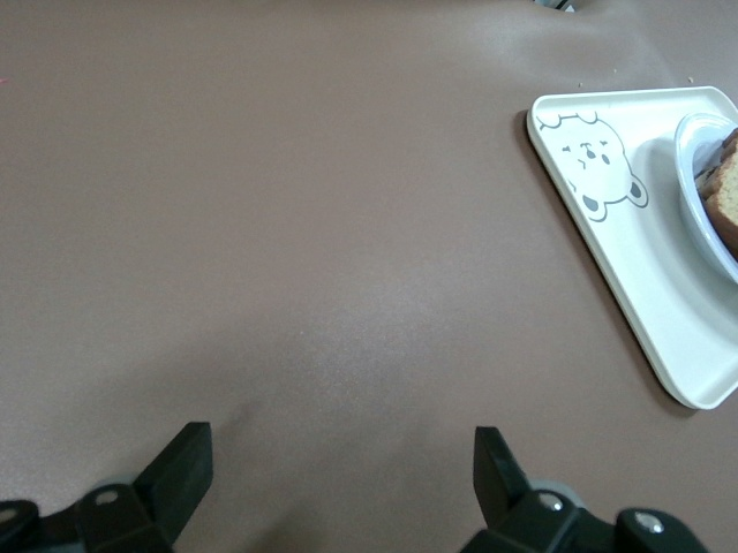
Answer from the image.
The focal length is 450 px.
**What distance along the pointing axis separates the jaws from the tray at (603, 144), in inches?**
Roughly 10.0 inches.

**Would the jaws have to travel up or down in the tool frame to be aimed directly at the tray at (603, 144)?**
It's up.

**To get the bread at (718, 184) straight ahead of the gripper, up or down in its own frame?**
It's up.

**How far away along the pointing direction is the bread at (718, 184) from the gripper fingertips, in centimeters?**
21.3 centimeters or so.

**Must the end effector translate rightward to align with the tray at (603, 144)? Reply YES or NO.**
YES

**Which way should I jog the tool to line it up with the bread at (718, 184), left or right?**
That's right.

